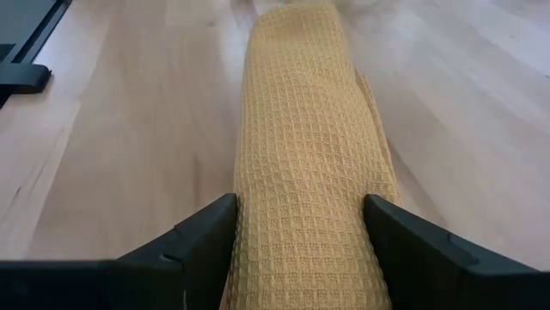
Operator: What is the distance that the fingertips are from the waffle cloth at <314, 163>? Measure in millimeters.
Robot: 16 mm
